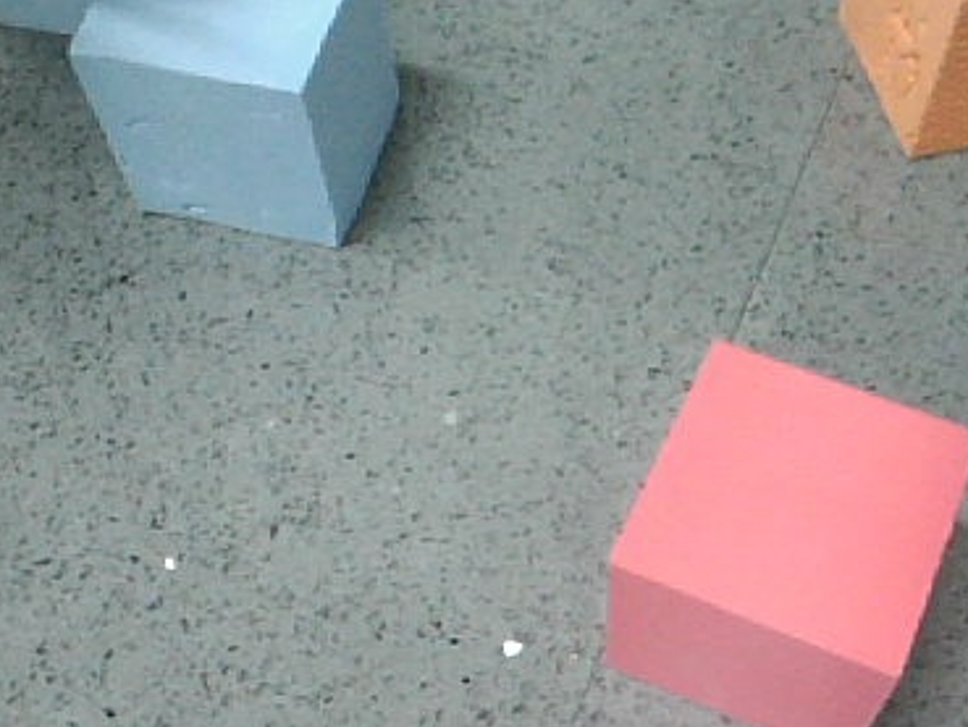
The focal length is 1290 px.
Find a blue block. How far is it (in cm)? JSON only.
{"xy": [229, 56], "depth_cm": 32.4}
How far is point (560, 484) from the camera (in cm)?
33.4
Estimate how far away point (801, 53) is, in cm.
40.8
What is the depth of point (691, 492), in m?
0.265
